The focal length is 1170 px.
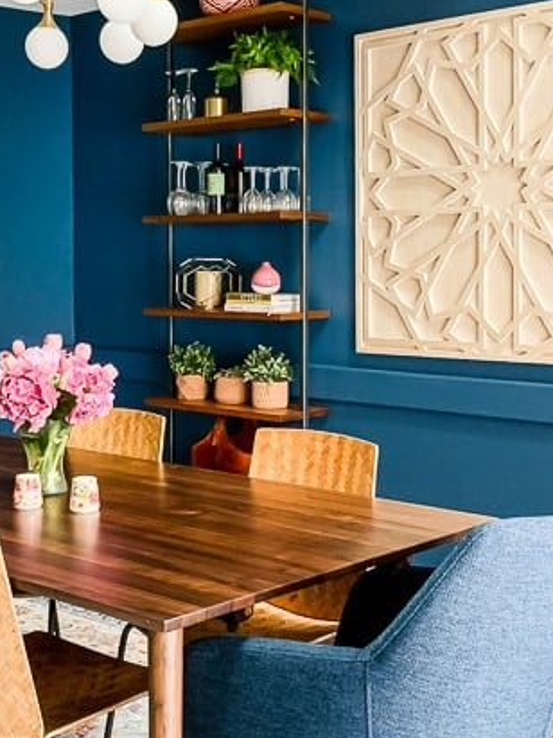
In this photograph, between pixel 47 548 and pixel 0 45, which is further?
pixel 0 45

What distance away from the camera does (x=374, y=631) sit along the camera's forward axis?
2.36 m

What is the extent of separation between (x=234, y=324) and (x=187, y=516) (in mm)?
2434

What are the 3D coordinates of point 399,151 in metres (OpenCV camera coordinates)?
(0.44, -0.78, 4.21)

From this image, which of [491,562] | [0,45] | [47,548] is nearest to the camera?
[491,562]

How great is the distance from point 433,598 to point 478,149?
264 cm

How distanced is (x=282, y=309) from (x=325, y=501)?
1.95m

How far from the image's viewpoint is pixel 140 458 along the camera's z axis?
3.31m

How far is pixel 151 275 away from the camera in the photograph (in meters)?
5.14

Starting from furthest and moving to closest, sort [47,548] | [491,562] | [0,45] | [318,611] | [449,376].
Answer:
[0,45]
[449,376]
[318,611]
[47,548]
[491,562]

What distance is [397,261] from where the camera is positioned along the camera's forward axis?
4252 mm

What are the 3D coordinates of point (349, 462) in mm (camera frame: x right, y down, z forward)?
(174, 224, 2848)

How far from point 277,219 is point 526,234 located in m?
0.94

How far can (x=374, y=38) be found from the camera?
4244mm

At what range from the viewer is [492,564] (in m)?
1.61

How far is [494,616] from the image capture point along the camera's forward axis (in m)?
1.65

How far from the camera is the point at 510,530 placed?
5.29 ft

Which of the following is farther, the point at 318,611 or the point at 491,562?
the point at 318,611

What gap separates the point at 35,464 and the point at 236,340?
7.52ft

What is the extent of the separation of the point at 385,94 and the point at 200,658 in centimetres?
283

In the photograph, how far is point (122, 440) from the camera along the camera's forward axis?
3.44 metres

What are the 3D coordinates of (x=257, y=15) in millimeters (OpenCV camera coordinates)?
(-70, -1317, 4311)

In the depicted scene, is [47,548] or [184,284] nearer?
[47,548]
